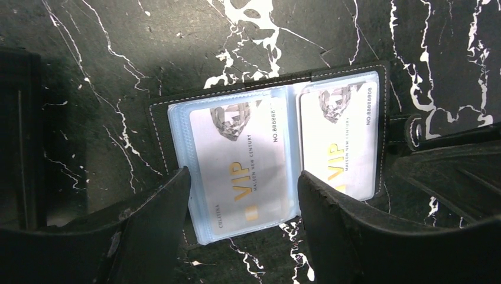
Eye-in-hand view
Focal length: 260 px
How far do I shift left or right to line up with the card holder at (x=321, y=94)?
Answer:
right: 49mm
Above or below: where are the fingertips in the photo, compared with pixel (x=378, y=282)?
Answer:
above
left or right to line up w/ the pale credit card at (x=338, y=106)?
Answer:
right
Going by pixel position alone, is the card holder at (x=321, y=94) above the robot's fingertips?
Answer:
yes
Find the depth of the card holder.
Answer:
about 157mm
